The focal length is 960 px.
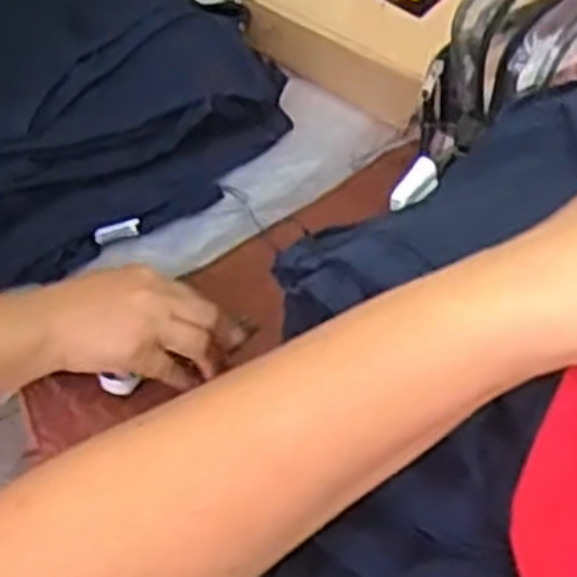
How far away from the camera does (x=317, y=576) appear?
16.55 inches

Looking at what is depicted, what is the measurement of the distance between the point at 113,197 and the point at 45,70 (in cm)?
13.6

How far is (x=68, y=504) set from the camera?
30.4 cm

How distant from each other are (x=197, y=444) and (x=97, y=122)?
0.484 meters

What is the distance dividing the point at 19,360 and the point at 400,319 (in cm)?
35.2

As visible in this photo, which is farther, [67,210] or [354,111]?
[354,111]

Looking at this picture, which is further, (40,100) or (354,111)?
(354,111)

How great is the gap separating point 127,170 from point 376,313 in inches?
18.88

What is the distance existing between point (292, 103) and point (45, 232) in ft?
0.870

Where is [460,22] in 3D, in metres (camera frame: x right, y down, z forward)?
(0.108, -0.170, 0.634)

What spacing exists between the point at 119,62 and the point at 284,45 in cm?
15.6

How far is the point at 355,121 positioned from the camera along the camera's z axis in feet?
2.764

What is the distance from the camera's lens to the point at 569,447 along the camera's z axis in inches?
13.40

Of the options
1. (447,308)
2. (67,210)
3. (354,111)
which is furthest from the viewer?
(354,111)

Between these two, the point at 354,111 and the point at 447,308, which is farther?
the point at 354,111

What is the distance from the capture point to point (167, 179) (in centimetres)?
75.4

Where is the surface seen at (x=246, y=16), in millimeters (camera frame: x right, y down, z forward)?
(-40, -252, 895)

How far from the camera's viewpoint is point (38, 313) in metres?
0.587

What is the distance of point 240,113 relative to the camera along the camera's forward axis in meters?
0.783

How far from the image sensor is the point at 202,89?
755 mm

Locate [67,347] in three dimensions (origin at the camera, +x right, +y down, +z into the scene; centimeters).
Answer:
(-14.0, 3.7, 59.6)

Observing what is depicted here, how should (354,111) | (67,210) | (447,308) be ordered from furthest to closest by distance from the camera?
(354,111) > (67,210) > (447,308)

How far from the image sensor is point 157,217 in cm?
74.6
